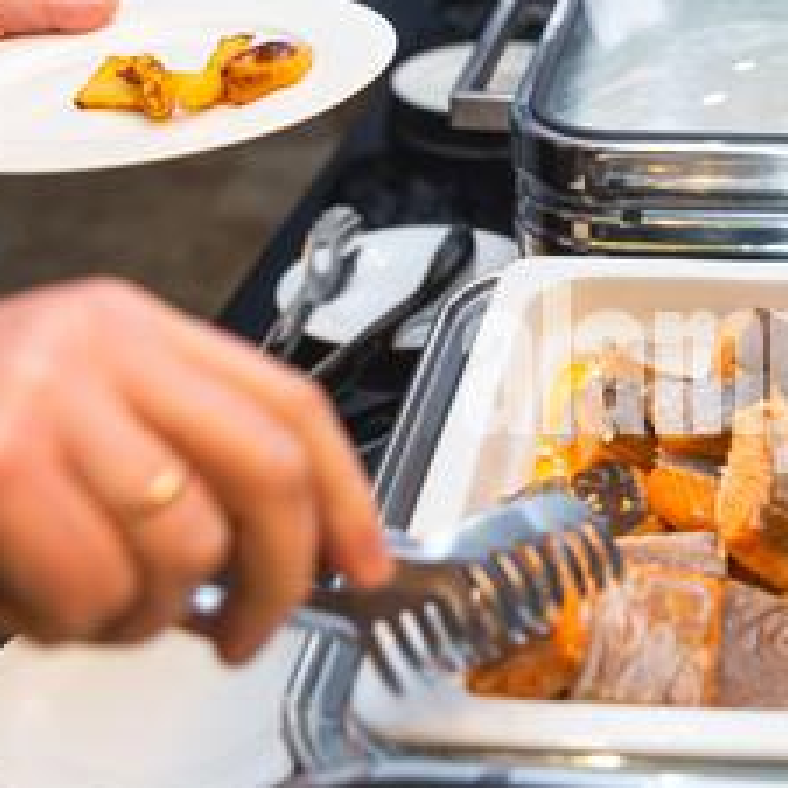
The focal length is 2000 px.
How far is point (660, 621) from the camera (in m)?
0.989
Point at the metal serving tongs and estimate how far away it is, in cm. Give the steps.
Location: (467, 590)
Opposite edges: (197, 618), (614, 544)
Apparent span = sqrt((614 - 197)^2 + (618 - 544)^2) = 424 px
True span: about 19.1 cm
Distance from the camera = focal length * true span / apparent span = 2000 * 19.1 / 424 = 90.1 cm
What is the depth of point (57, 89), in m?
1.138
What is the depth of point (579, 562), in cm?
92.8
